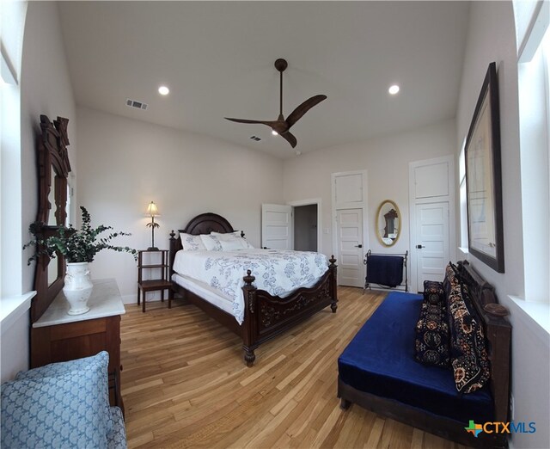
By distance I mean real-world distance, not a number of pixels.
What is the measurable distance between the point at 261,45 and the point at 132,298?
426 cm

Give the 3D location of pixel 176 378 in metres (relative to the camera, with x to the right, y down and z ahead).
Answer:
(-0.85, 1.32, 1.93)

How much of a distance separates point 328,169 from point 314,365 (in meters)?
4.43

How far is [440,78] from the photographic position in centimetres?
303

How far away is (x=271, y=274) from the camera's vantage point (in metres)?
2.53

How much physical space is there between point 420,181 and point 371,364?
407 centimetres

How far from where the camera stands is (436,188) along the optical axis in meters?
4.21

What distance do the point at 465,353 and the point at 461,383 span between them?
0.49 feet

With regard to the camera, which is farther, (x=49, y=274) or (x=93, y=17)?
(x=93, y=17)

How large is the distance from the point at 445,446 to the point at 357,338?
69 centimetres

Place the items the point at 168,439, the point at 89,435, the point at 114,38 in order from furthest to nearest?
1. the point at 114,38
2. the point at 168,439
3. the point at 89,435

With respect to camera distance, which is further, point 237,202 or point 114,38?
point 237,202

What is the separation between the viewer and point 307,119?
162 inches

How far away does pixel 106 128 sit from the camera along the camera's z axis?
12.4 ft

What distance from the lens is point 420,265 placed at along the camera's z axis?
4344 mm

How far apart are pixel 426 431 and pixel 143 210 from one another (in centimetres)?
451

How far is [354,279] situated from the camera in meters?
5.07

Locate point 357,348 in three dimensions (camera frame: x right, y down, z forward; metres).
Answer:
(0.59, 0.88, 1.60)

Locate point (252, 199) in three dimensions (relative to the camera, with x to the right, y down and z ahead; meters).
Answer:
(-0.57, -0.64, 5.65)

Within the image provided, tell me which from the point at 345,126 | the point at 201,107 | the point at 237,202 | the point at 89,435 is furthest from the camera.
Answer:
the point at 237,202

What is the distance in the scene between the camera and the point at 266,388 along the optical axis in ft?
5.93

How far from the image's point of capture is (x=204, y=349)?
2.41 m
